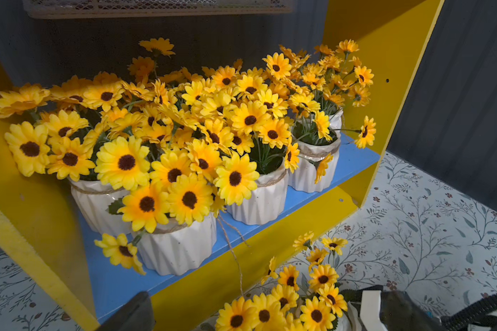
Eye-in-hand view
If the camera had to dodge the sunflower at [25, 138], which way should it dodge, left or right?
right
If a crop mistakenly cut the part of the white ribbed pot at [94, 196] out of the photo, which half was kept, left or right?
right
